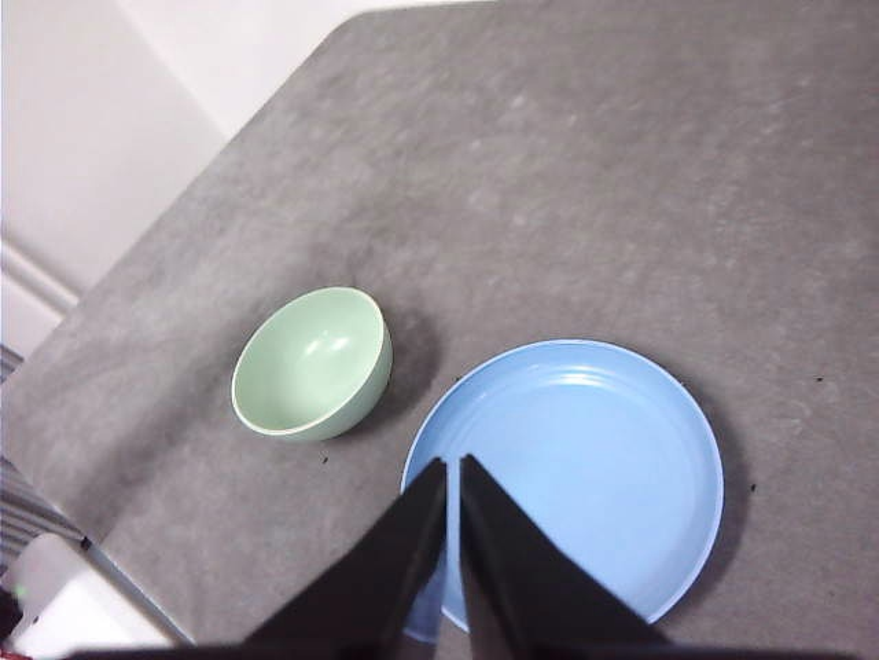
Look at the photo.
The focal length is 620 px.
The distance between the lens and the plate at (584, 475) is 40 cm.
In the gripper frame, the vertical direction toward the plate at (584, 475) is down.
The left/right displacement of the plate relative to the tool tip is 9 cm right.
